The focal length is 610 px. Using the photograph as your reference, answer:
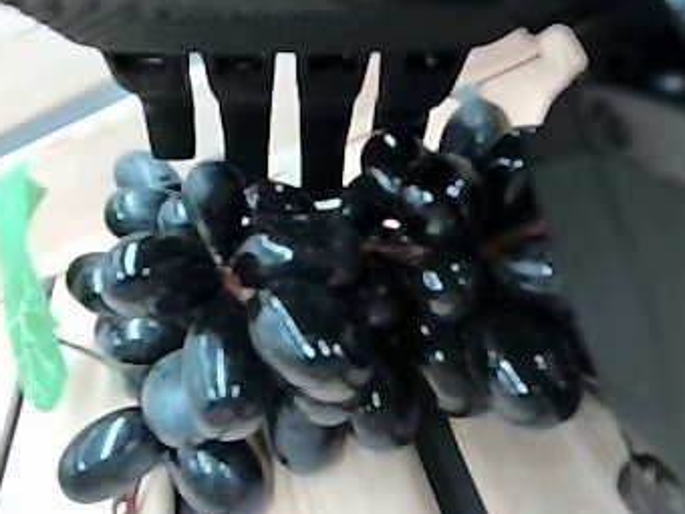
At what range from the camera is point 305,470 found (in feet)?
0.536

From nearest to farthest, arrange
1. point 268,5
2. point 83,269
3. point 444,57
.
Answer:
point 268,5 → point 444,57 → point 83,269

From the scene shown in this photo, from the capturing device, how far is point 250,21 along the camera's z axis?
6.6cm

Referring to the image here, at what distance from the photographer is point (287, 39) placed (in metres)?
0.071

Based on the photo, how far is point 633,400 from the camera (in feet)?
0.262

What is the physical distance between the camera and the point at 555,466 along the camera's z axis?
148 millimetres

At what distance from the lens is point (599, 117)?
6.5 centimetres

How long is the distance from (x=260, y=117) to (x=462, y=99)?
56 millimetres

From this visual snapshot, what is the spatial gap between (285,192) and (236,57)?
0.112 ft

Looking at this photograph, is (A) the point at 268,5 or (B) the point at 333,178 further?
(B) the point at 333,178

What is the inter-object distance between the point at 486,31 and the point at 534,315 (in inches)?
2.91

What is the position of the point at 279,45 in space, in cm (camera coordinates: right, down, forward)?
(-0.8, -2.6, 7.4)

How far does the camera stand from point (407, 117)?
138mm

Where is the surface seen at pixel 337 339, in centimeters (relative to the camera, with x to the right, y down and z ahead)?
(-0.1, 1.5, 11.5)

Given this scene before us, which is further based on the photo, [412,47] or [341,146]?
[341,146]

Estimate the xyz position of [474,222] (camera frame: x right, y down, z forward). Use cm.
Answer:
(2.8, -0.7, 13.3)

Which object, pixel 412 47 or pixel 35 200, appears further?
pixel 35 200

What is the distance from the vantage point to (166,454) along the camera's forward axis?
155 millimetres

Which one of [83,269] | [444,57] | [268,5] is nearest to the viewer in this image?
[268,5]

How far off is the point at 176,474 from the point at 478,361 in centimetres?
8.1

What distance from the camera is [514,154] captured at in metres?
0.139

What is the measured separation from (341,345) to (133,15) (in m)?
0.071

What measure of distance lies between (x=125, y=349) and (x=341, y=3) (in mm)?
121
